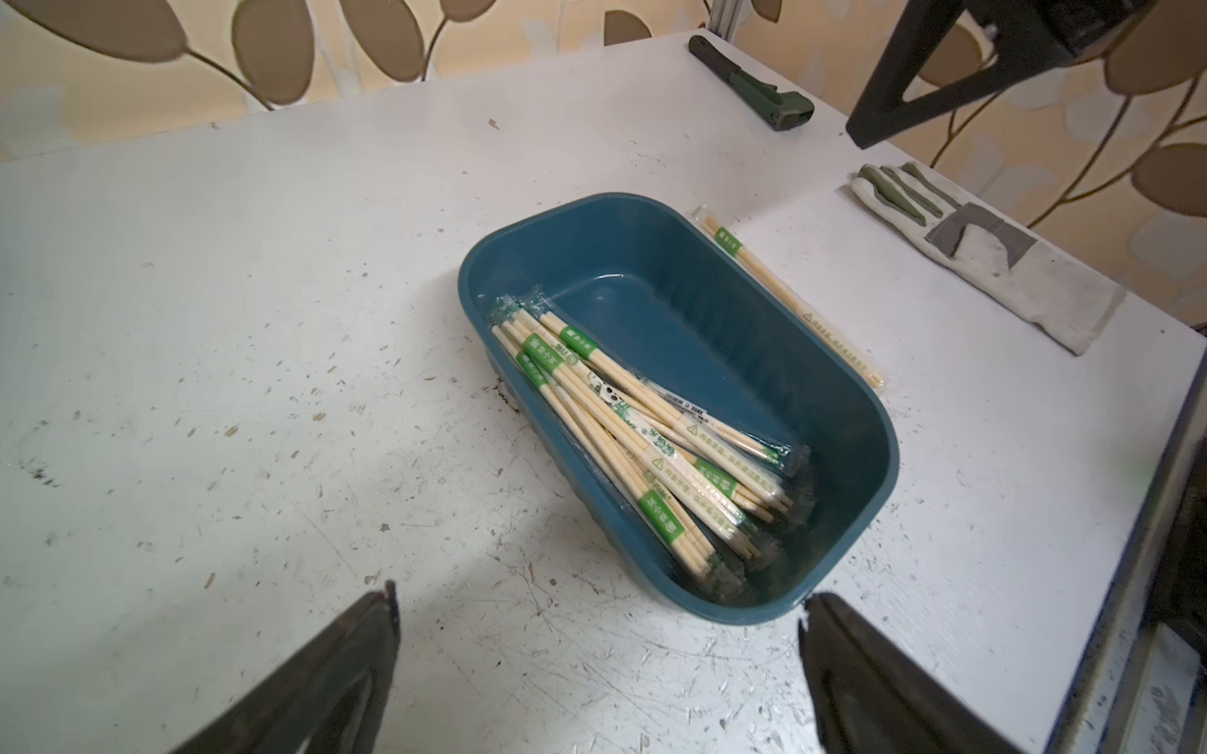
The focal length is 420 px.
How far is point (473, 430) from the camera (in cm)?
26.3
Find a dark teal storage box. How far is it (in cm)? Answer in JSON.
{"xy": [634, 273], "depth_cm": 35.6}
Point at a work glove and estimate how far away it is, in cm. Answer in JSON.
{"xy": [1037, 281], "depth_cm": 40.4}
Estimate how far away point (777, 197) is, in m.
0.450
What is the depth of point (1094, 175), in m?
0.454
